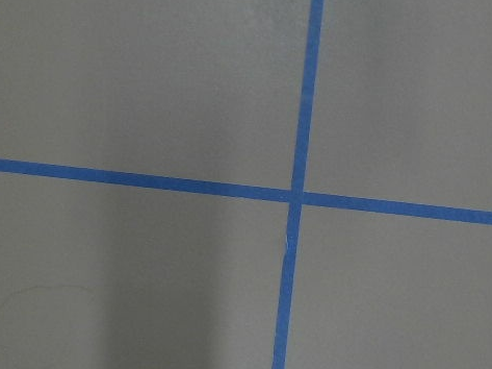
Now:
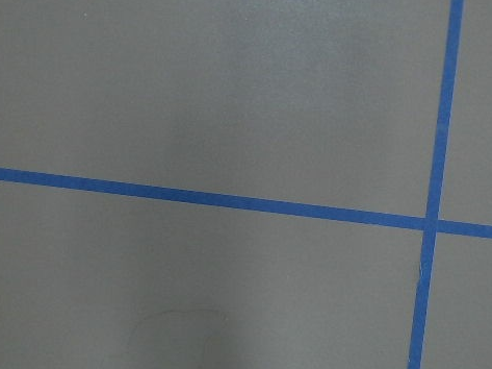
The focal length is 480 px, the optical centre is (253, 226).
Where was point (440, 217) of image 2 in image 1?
[305, 189]
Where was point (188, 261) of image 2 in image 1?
[54, 237]
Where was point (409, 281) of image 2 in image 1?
[275, 255]
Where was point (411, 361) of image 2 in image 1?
[277, 334]
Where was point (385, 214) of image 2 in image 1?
[250, 187]
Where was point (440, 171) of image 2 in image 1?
[305, 143]
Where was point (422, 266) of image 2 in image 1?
[288, 239]
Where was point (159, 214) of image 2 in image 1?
[24, 190]
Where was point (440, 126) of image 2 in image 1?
[305, 97]
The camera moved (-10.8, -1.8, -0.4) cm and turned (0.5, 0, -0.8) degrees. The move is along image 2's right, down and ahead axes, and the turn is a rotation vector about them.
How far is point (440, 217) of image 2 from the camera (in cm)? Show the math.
In image 1: (305, 189)
Lens distortion: small
Corrected for the turn = (305, 189) rotated by (-0.5, 0, 0.8) degrees = (305, 194)
Disparity in x = 305 - 440 = -135 px
Pixels from centre = 305 - 253 = 52 px
Depth = (focal length * move right - pixels from centre * move ahead) / disparity = (480 * (-10.8) - 52 * (-0.4)) / (-135) = (-5184 - (-20.8)) / (-135) = -5163.2 / (-135) = 38.2 cm
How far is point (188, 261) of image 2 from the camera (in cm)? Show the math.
In image 1: (54, 237)
Lens distortion: small
Corrected for the turn = (54, 237) rotated by (-0.5, 0, 0.8) degrees = (54, 238)
Disparity in x = 54 - 188 = -134 px
Pixels from centre = 54 - 253 = -199 px
Depth = (focal length * move right - pixels from centre * move ahead) / disparity = (480 * (-10.8) - (-199) * (-0.4)) / (-134) = (-5184 - 79.6) / (-134) = -5263.6 / (-134) = 39.3 cm
